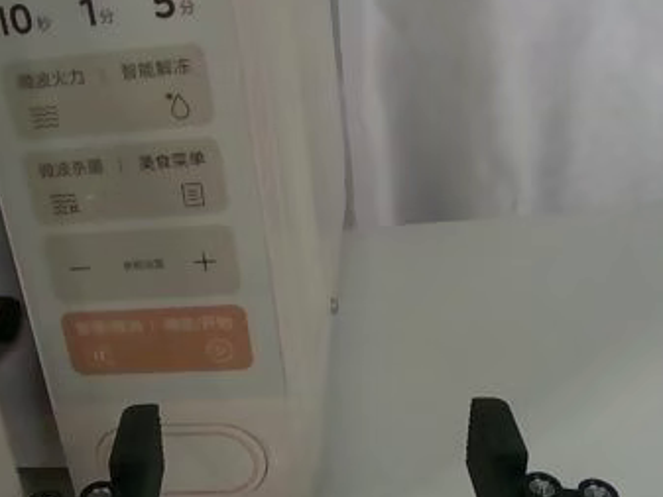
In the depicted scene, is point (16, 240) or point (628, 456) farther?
point (628, 456)

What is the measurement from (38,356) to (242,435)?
0.230 feet

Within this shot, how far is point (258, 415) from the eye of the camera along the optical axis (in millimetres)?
251

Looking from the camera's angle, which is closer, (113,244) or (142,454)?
(142,454)

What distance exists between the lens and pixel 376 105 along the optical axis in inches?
21.68

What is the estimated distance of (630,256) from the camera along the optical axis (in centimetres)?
44.7

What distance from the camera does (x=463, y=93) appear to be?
546 millimetres

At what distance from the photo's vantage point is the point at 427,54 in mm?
535

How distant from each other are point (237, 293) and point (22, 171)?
0.072 meters

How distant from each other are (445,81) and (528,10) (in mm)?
72

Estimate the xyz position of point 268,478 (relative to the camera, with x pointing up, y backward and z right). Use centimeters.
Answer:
(-7.5, -26.2, -2.1)

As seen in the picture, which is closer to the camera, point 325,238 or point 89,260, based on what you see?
point 89,260

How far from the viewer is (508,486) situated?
0.525 ft

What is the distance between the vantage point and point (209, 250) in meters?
0.225

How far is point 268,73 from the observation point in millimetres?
213

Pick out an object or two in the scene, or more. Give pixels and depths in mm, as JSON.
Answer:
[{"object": "button", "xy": [191, 454], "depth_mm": 258}, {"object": "orange key", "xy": [152, 340], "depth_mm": 239}]

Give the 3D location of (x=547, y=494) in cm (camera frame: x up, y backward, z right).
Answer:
(-4.7, -15.7, 4.1)

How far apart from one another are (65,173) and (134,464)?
92 mm
